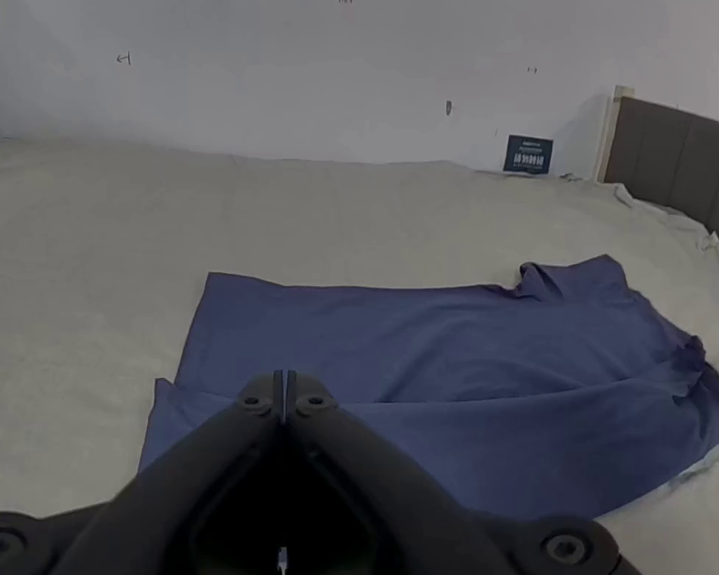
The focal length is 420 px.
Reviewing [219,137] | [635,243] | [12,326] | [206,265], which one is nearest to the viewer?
[12,326]

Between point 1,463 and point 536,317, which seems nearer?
point 1,463

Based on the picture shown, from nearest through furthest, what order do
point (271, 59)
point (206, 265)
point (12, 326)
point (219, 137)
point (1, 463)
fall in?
point (1, 463), point (12, 326), point (206, 265), point (271, 59), point (219, 137)

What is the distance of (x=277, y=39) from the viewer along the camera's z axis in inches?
38.41

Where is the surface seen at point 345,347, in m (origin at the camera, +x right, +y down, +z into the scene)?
(-0.014, 0.065, 0.447)

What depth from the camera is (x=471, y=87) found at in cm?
112.3

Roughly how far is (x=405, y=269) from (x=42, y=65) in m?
1.242

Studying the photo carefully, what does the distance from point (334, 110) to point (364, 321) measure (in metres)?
0.823

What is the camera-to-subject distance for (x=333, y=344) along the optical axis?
44.7cm

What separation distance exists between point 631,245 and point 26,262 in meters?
1.075

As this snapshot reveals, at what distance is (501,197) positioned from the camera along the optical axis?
95.9 centimetres

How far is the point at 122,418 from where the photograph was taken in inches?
12.15

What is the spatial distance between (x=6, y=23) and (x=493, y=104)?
1601mm

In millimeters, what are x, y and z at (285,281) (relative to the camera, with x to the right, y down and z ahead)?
(-96, -7, 534)

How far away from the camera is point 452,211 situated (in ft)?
2.760

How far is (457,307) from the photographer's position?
53.7 centimetres

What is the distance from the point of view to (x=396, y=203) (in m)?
0.845

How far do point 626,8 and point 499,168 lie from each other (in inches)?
29.99

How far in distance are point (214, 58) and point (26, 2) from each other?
0.682 meters

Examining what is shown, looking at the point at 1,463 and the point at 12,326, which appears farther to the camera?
the point at 12,326

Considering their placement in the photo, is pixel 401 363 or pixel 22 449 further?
pixel 401 363

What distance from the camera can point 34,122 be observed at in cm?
96.9

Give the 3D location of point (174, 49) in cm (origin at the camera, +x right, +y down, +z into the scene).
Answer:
(-50.9, -65.9, 94.1)
